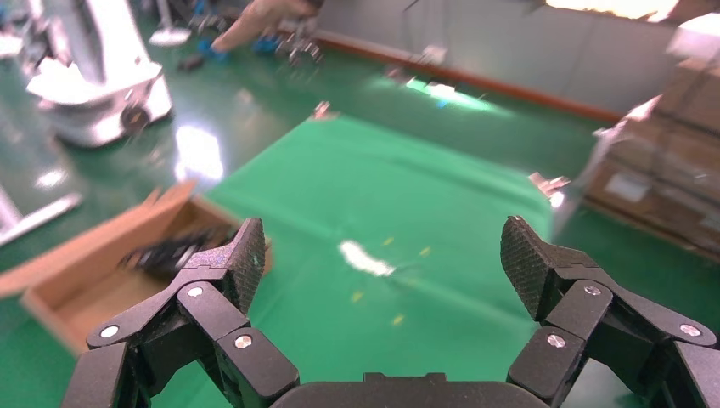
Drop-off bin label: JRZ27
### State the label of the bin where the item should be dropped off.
The drop-off bin label is JRZ27.

### How far back from the lens is the spot at pixel (409, 72) in meters? Tell me briefly.
3.19 metres, roughly.

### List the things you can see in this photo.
In view are two black gripper fingers, a green sheet with a white object on it, an open cardboard box holding something black, stacked brown boxes, wheeled equipment and a shiny green floor.

### Please compute the straight-line distance between the spot at pixel (431, 36) and the spot at pixel (409, 72). (in meters) Tell me briefly.
Approximately 0.35 metres.

### Give me the range from the camera to the spot at pixel (29, 209). (in meters) Tell me briefly.
1.69 metres or so.

### I'm wondering how far the box near (76, 293) is from the spot at pixel (29, 209). (in meters) Tell me briefly.
Close to 1.65 metres.

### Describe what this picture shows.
A black two-fingered gripper is held open over a green sheet with a small white object on it, in a room with a glossy green floor and cardboard boxes to either side.

